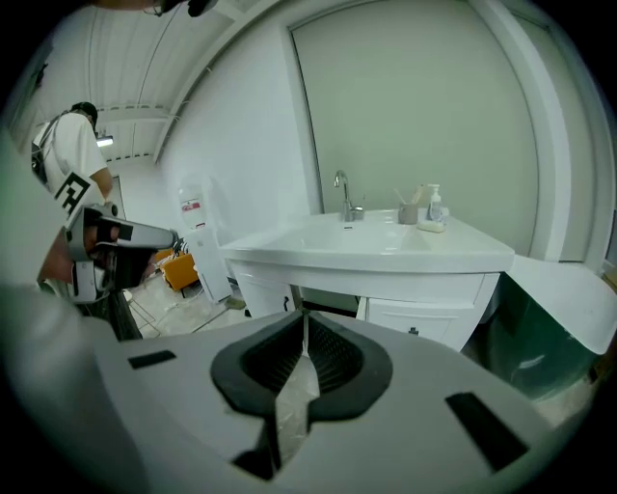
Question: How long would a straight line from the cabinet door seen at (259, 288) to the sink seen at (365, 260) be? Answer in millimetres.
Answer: Looks like 488 mm.

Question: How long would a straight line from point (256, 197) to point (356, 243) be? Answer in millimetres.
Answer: Looks like 940 mm.

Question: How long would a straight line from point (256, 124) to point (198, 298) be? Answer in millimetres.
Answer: Looks like 2053 mm.

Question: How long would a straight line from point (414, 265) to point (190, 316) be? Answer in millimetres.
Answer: Looks like 1980 mm.

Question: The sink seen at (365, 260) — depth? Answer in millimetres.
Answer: I'd estimate 335 mm.

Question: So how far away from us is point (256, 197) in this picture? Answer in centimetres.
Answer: Its depth is about 109.3 cm.

